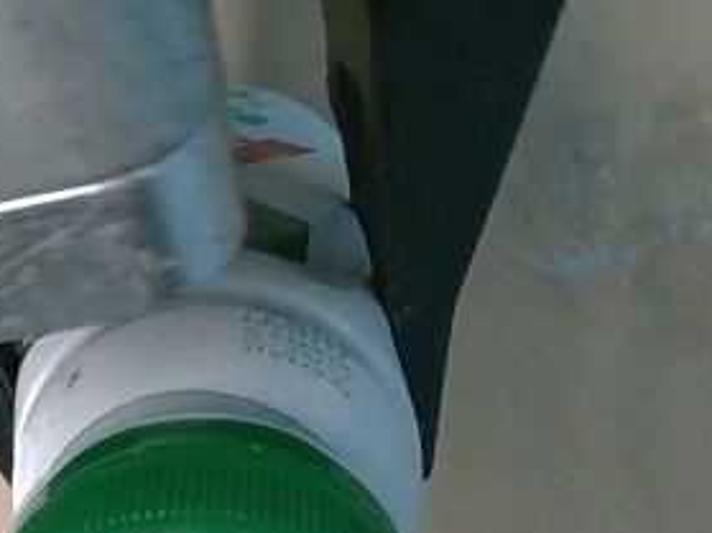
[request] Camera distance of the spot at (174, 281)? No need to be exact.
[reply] 51 mm
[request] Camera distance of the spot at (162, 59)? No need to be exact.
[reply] 44 mm
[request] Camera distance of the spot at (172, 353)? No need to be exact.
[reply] 103 mm
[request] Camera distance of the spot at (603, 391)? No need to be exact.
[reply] 308 mm
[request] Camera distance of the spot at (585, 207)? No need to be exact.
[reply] 308 mm
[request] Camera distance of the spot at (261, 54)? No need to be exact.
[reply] 283 mm
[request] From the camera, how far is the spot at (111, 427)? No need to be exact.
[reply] 95 mm
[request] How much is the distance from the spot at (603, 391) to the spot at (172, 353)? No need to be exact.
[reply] 226 mm
